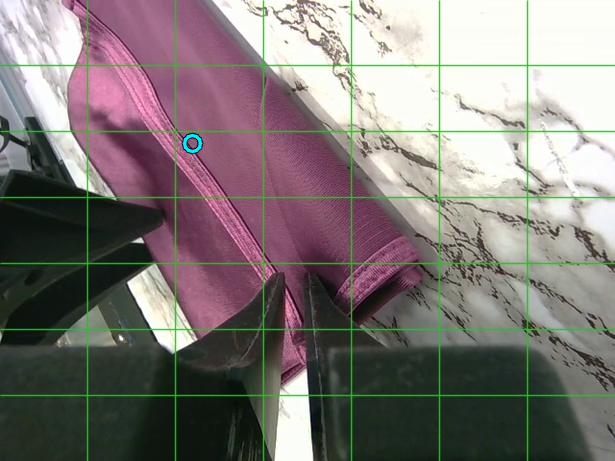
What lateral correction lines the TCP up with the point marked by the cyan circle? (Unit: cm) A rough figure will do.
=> left: 5 centimetres
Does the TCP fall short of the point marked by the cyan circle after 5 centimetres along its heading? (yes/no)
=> yes
